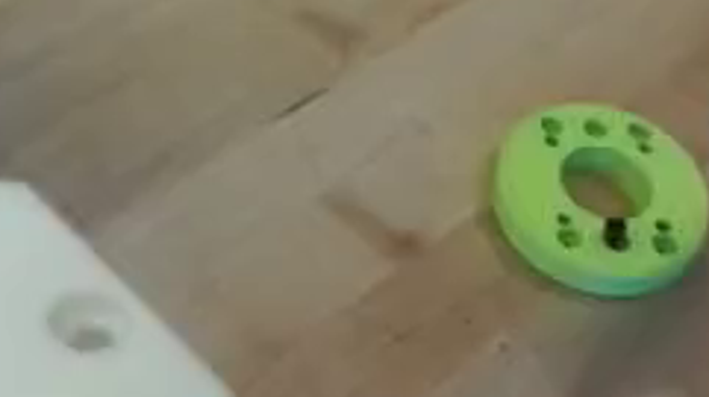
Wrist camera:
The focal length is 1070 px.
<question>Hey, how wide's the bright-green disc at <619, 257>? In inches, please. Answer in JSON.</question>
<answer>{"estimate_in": 3.4}</answer>
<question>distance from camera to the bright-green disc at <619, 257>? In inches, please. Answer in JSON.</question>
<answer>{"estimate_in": 16.8}</answer>
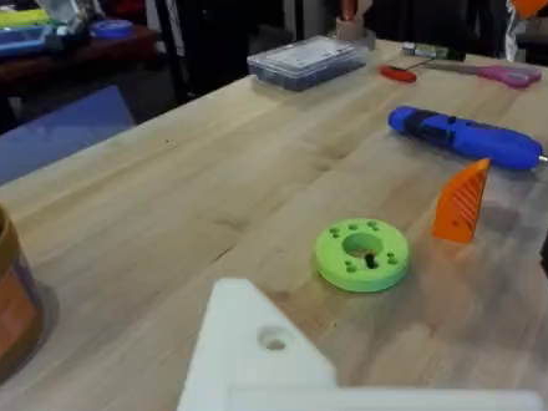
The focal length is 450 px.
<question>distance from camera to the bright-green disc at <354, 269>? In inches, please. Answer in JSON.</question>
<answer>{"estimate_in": 15.8}</answer>
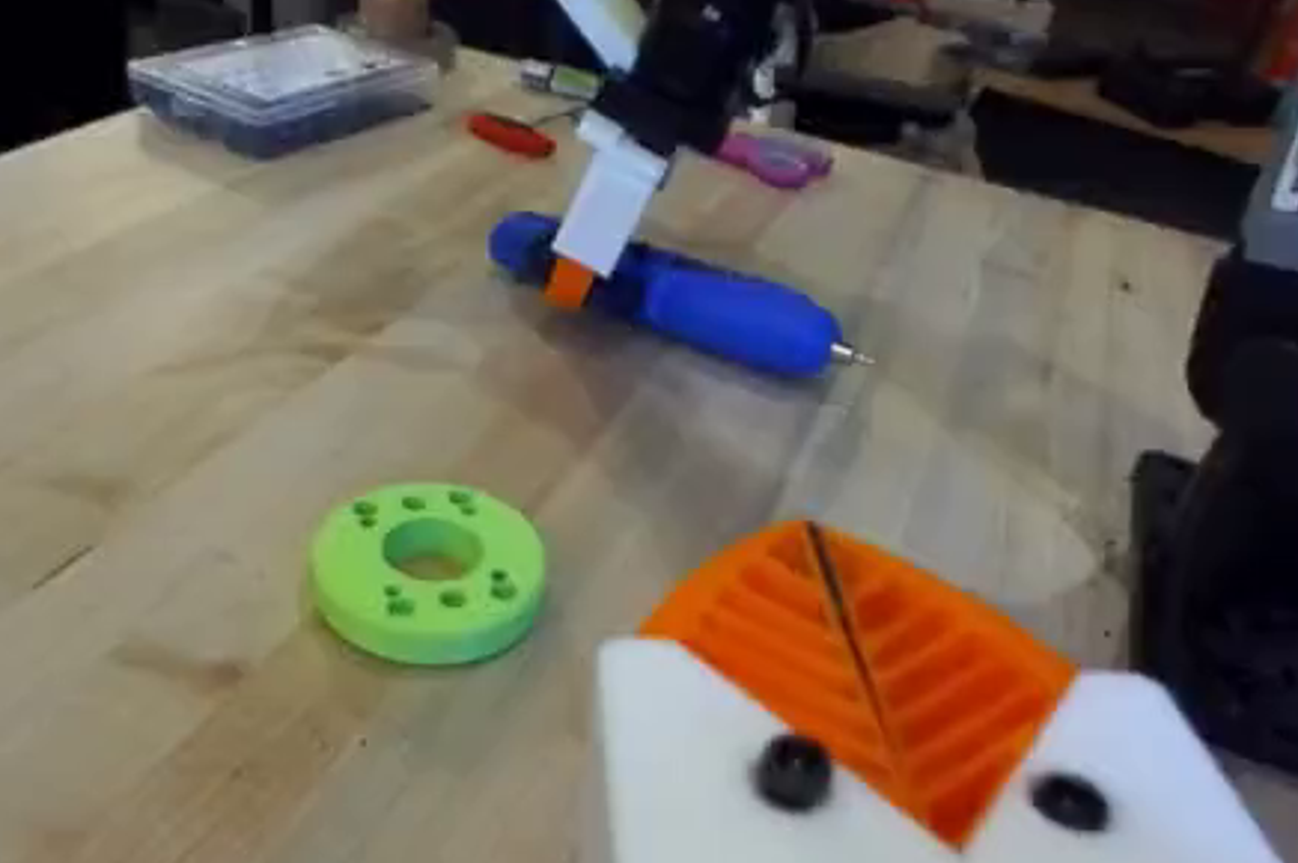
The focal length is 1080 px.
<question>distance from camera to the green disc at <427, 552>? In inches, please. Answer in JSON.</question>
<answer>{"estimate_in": 16.9}</answer>
